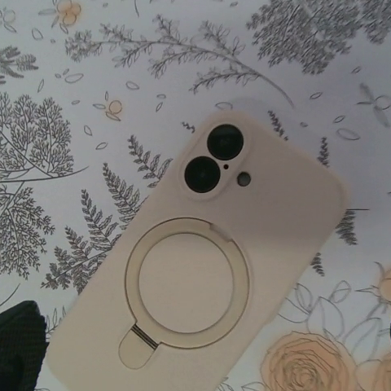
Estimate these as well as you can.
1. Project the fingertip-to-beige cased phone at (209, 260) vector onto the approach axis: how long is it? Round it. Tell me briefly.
0.06 m ahead.
